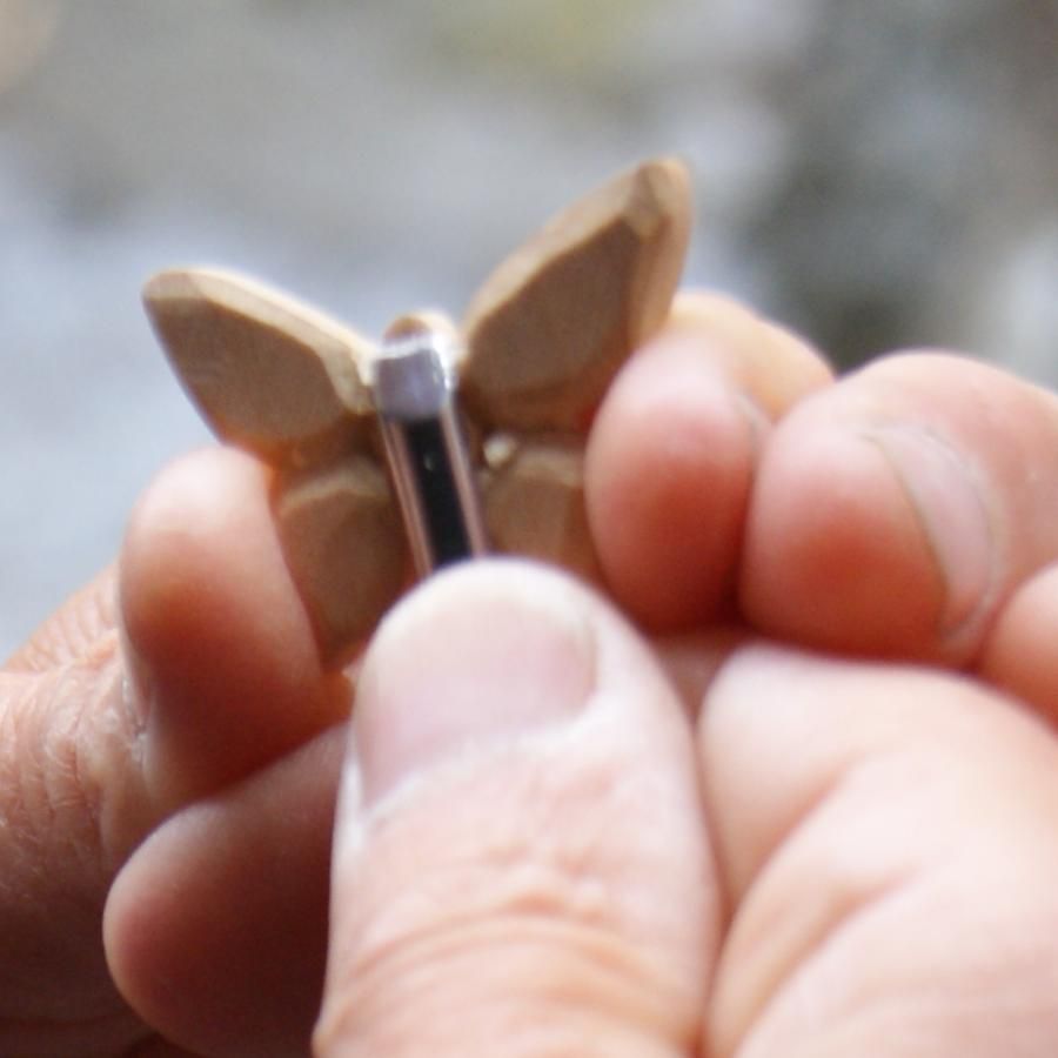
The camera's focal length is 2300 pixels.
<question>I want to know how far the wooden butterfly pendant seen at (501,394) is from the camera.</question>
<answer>Close to 15.0 centimetres.</answer>
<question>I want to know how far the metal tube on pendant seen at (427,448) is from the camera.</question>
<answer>Close to 14.8 centimetres.</answer>
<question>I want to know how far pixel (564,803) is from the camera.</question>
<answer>Close to 13.3 centimetres.</answer>
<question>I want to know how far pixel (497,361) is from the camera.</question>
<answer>Close to 14.8 centimetres.</answer>
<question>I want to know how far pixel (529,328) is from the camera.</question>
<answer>Close to 14.7 centimetres.</answer>
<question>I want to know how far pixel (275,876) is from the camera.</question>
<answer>Close to 17.1 centimetres.</answer>
